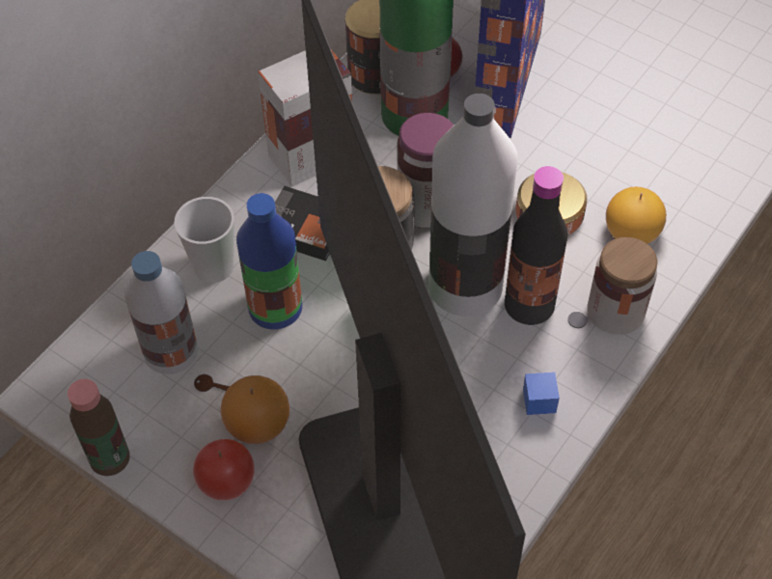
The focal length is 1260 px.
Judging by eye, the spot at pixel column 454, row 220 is 4.4 feet from the camera.
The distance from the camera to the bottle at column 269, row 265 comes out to 4.5 feet.
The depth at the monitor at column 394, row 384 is 3.6 feet.
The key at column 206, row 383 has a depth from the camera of 4.7 feet.
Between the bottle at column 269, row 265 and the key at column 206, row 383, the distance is 0.5 feet.
